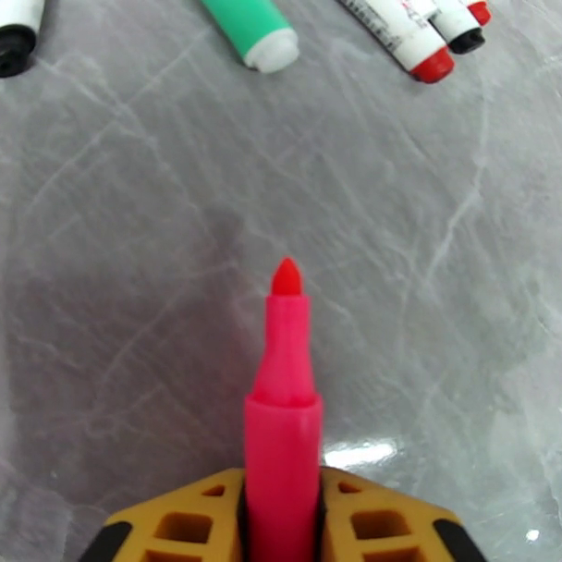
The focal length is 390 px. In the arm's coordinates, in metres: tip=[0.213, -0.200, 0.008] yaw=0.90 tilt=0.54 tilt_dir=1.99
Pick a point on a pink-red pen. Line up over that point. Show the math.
Pink-red pen: pixel (285, 415)
Going straight down, the gripper lands at: (294, 481)
Offset right in the image ≈ -0.008 m
Offset up in the image ≈ 0.027 m
Image right, in the arm's axes = (cos(yaw), sin(yaw)) = (cos(0.90), sin(0.90)) = (0.622, 0.783)
Image up, in the arm's axes = (-sin(yaw), cos(yaw)) = (-0.783, 0.622)
Move = offset right × image right + offset up × image up = -0.008 × (0.622, 0.783) + 0.027 × (-0.783, 0.622) = (-0.026, 0.011) m
Target = tip + move = (0.213, -0.200) + (-0.026, 0.011) = (0.187, -0.189) m
Distance to move = √((-0.026)² + 0.011²) = 0.028 m
Lined up before the move (within 0.02 m)? 0.028 ≥ 0.02, so no
